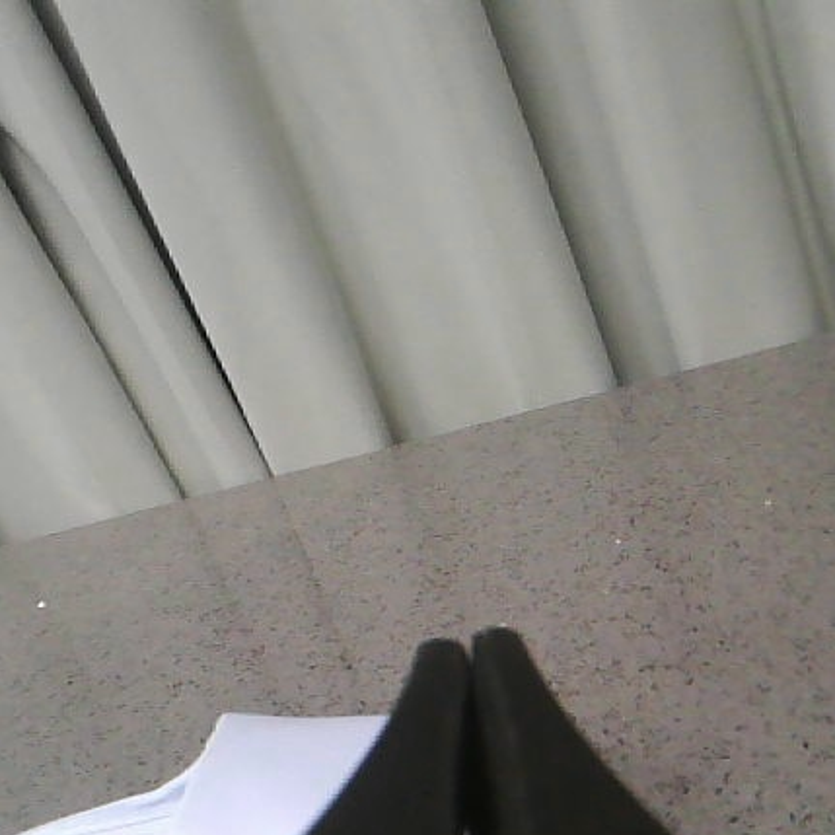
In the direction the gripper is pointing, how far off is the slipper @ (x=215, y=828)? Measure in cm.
Around 12.6 centimetres forward.
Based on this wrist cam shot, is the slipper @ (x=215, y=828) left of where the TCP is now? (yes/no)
Yes.
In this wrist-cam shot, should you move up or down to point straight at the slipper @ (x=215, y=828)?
Shift down, then it points at the slipper @ (x=215, y=828).
